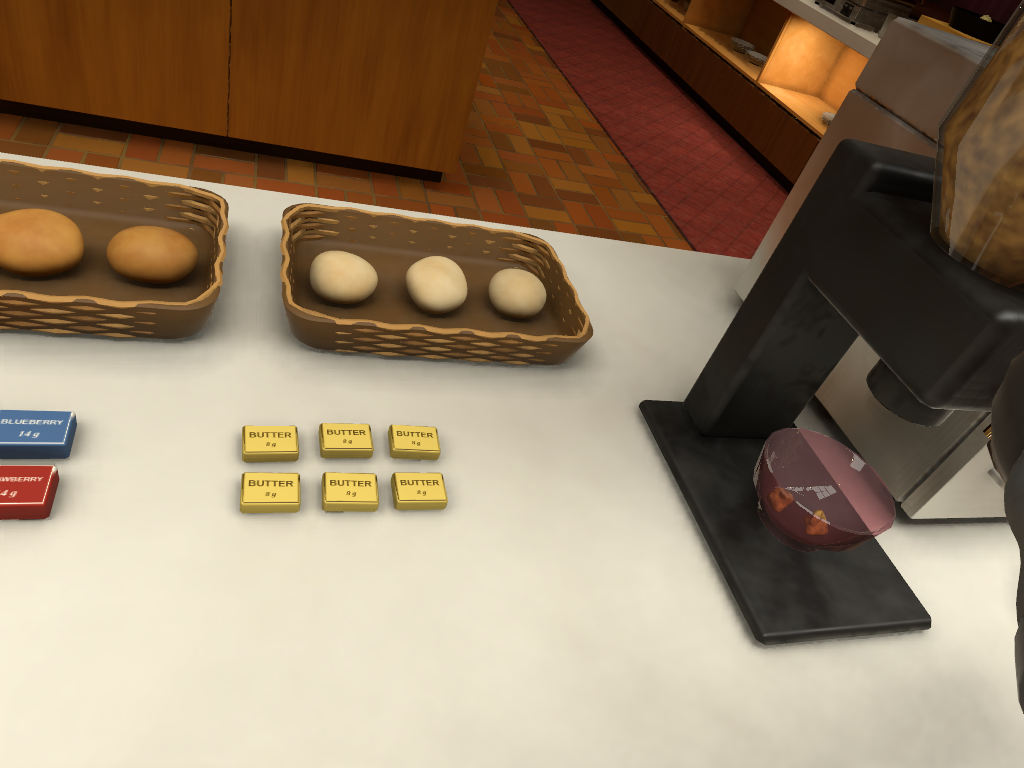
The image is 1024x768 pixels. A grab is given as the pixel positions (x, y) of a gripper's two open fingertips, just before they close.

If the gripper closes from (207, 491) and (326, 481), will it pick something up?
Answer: No

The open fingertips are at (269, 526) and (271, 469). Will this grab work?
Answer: Yes

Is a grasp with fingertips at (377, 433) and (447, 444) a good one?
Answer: Yes

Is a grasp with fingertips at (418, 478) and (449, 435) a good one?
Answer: No

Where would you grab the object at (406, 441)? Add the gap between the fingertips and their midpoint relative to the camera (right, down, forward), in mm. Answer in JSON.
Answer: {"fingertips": [[409, 423], [416, 470]], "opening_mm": 52, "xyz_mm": [-81, 51, 576]}

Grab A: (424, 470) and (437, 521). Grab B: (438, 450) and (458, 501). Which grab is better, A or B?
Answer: A

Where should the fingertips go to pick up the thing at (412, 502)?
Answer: [[413, 469], [422, 522]]

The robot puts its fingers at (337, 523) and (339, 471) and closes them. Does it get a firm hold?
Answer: Yes

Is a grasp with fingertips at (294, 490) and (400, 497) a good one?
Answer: No

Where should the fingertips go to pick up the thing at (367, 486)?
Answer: [[347, 469], [350, 524]]

